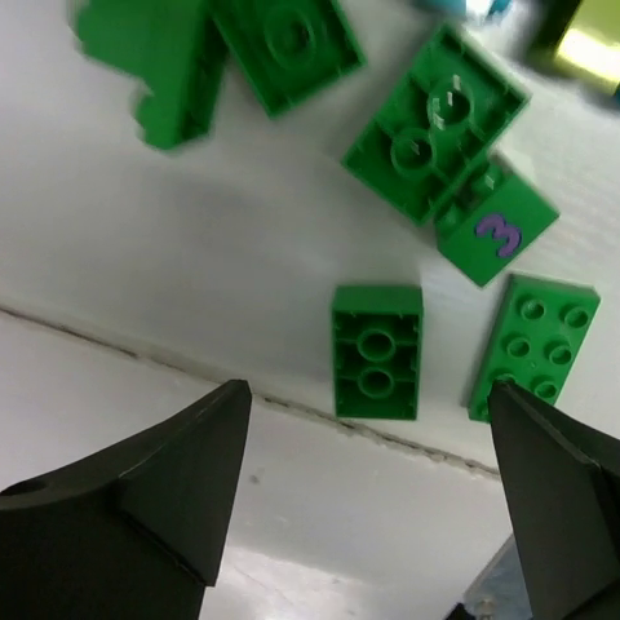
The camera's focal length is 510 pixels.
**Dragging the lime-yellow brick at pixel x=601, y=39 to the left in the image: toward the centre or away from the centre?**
toward the centre

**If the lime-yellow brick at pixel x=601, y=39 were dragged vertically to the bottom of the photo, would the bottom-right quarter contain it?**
yes

